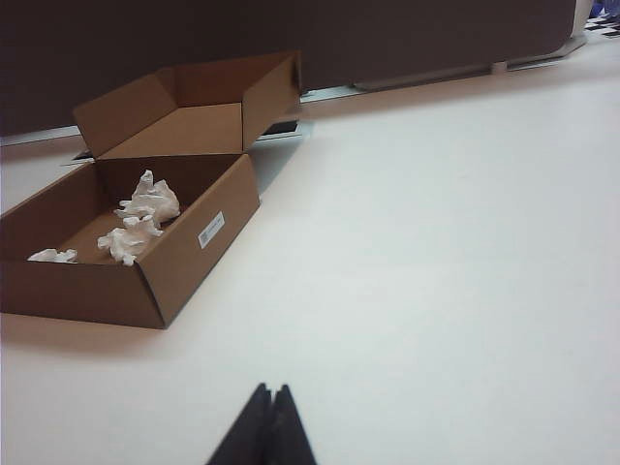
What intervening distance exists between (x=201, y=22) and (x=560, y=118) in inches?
20.76

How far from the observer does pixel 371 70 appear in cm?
71.0

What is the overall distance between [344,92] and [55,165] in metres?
0.490

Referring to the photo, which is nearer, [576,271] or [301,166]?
[576,271]

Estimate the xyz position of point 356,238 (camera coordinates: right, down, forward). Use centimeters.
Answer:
(3.6, 0.7, 39.0)

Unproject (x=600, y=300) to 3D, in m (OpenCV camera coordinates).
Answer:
(0.182, 0.045, 0.283)

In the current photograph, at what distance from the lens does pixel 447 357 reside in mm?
267

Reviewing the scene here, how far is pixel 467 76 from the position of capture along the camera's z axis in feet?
2.365

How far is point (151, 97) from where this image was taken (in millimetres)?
595

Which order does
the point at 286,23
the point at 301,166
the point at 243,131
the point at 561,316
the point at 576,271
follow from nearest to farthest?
the point at 561,316 < the point at 576,271 < the point at 243,131 < the point at 301,166 < the point at 286,23

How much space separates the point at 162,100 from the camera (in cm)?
61.3

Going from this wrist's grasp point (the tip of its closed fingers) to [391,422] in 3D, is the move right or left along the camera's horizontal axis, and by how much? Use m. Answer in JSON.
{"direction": "right", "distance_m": 0.050}

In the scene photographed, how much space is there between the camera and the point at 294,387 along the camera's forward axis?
26.8 cm

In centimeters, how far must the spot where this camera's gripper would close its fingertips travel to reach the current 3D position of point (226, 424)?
18.0

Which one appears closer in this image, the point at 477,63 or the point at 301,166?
the point at 301,166

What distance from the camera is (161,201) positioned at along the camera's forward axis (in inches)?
18.15

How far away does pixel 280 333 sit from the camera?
30.8 centimetres

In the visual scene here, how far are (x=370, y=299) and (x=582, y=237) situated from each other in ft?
0.561

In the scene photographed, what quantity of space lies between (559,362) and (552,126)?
13.81 inches

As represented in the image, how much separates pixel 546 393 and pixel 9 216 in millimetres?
461

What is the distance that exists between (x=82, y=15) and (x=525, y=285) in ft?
2.446

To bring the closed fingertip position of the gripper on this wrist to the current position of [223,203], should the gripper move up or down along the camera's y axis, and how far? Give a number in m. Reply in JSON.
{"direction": "up", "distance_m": 0.062}

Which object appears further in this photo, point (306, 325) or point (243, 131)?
point (243, 131)

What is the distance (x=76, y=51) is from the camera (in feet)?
2.399

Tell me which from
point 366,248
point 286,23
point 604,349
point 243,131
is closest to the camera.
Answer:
point 604,349

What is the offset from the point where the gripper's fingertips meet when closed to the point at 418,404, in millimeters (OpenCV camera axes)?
(66, 59, 148)

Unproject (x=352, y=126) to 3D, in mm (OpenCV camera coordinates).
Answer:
(52, -149, 626)
